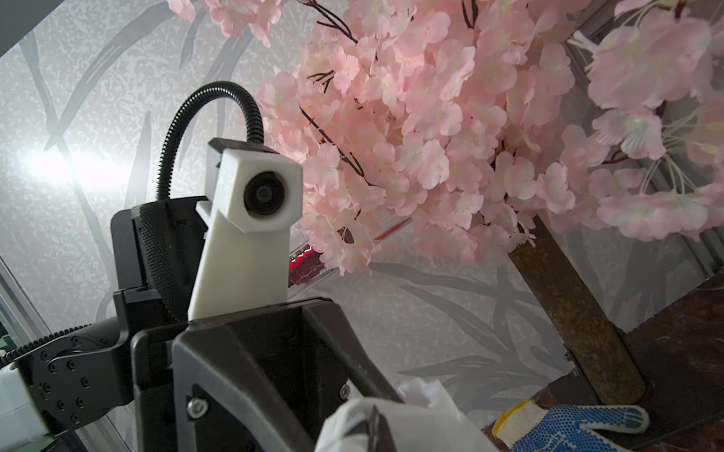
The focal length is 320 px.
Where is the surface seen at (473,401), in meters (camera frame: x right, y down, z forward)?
(0.195, 0.286, 0.550)

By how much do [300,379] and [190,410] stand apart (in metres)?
0.057

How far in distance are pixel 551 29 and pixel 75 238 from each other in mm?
759

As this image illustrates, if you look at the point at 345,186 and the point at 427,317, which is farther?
the point at 427,317

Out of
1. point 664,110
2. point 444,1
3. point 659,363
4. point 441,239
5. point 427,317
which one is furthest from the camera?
point 427,317

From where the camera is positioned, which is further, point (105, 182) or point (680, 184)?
point (105, 182)

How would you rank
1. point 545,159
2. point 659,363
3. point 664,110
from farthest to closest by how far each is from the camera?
point 659,363
point 545,159
point 664,110

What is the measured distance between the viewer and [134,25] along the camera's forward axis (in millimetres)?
567

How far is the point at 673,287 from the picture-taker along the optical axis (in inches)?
20.51

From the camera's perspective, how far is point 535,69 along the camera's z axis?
27.2cm

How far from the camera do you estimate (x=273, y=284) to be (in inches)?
6.58

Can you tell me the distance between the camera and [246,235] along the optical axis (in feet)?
0.506

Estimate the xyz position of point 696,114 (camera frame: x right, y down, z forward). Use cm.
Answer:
(20.5, -6.4, 20.0)

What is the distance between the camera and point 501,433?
0.435m

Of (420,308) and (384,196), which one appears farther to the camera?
(420,308)

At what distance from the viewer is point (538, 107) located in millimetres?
283

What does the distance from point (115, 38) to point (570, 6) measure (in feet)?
2.217

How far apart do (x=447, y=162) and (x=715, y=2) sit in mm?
169

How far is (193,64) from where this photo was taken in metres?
0.564

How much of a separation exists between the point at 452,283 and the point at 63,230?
698 mm

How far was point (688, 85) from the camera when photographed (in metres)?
0.164

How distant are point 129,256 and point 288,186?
0.137 m

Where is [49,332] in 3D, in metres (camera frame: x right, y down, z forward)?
(-0.566, 0.181, 0.583)
